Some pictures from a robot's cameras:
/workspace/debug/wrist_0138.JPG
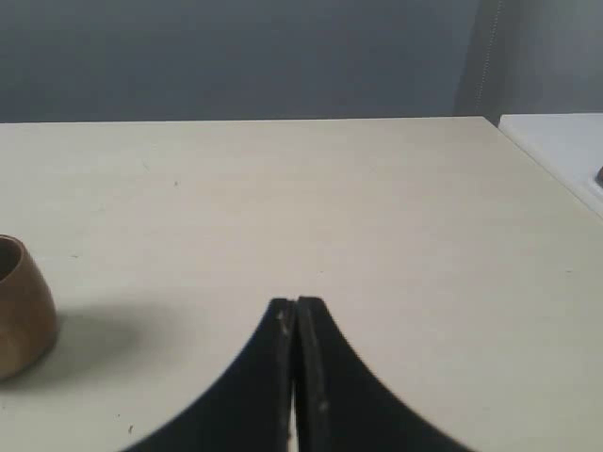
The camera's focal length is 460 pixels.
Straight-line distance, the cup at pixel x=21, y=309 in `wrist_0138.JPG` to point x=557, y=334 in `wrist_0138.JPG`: 372 millimeters.
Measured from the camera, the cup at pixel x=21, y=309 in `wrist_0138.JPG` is 287 millimeters away.
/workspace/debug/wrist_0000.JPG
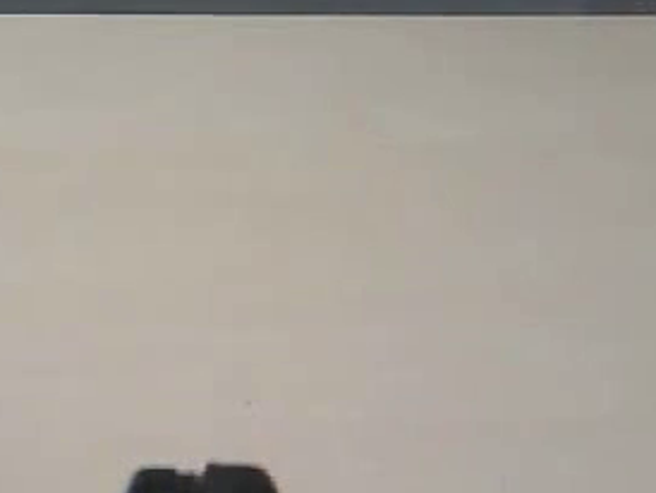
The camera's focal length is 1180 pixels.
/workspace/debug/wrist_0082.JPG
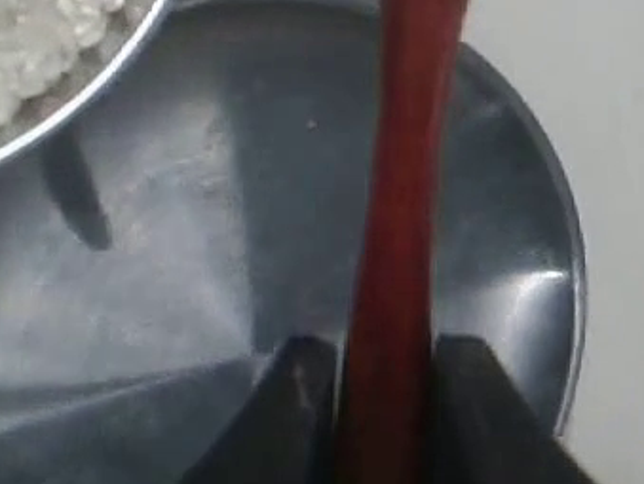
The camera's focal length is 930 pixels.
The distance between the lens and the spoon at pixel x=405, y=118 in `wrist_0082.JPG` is 101 millimeters.
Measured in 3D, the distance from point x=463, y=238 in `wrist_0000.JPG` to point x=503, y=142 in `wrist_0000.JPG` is 93 millimeters.
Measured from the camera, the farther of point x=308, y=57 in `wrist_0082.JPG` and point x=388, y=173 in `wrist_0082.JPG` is point x=308, y=57 in `wrist_0082.JPG`.
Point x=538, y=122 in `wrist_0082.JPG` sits 259 millimeters from the camera.
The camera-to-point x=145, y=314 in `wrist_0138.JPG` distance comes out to 360 millimeters.
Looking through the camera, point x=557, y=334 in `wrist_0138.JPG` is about 353 millimeters away.
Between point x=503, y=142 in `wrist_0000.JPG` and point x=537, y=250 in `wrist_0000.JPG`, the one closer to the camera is point x=537, y=250 in `wrist_0000.JPG`.
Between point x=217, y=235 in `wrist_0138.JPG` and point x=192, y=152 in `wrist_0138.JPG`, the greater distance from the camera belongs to point x=192, y=152 in `wrist_0138.JPG`.
